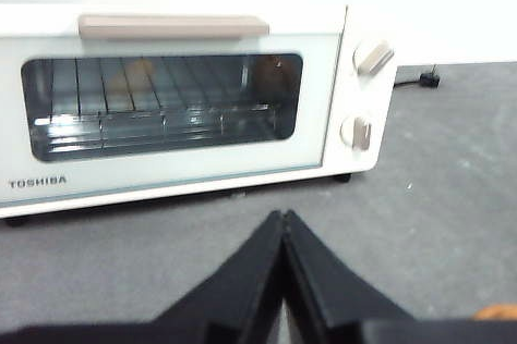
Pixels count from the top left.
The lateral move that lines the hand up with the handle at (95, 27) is 13 cm to the left.
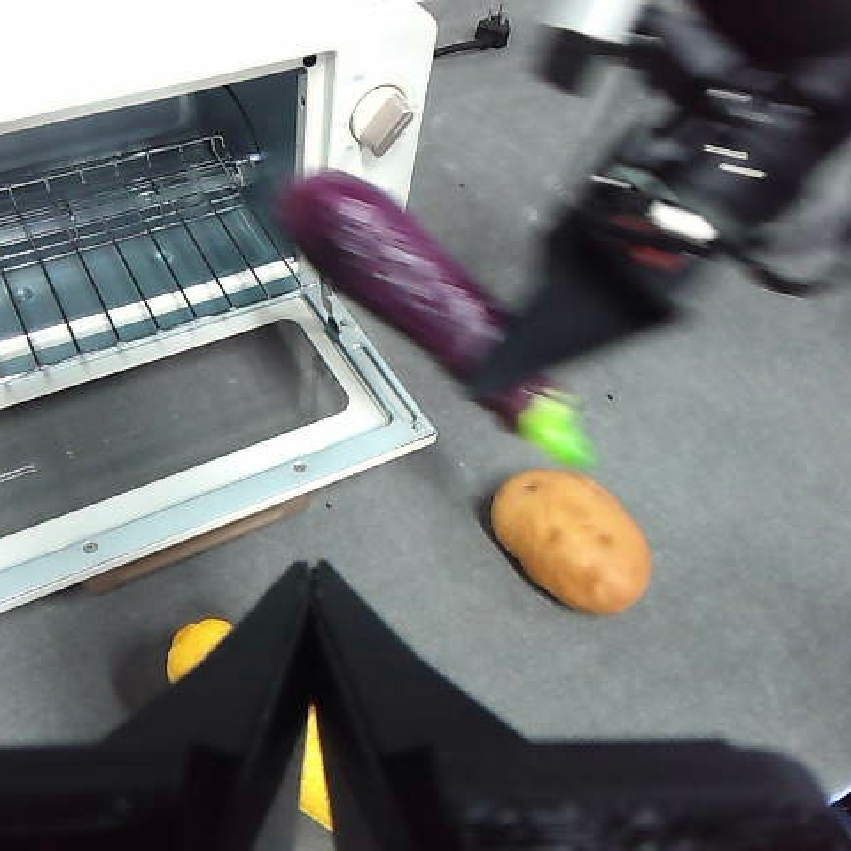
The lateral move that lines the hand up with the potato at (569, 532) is 14 cm to the right.
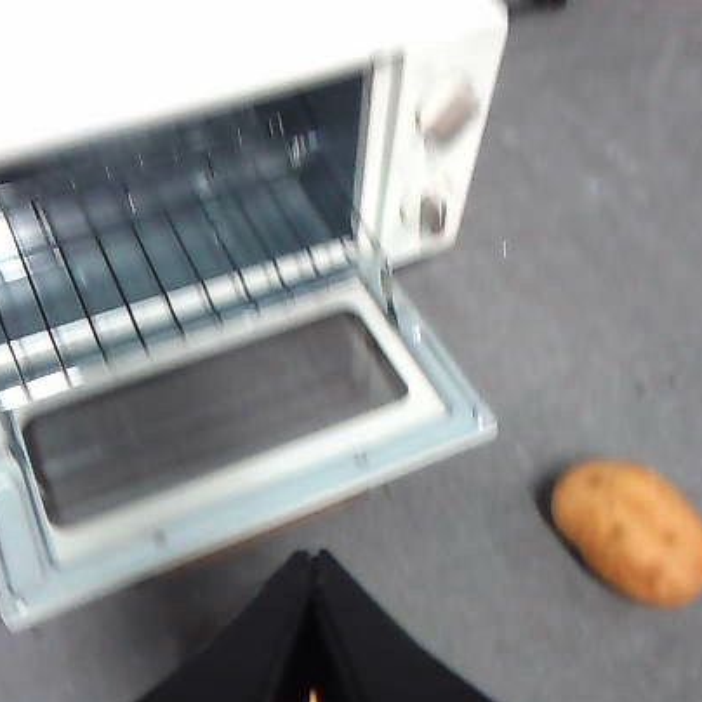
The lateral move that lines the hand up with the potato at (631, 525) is 17 cm to the right.
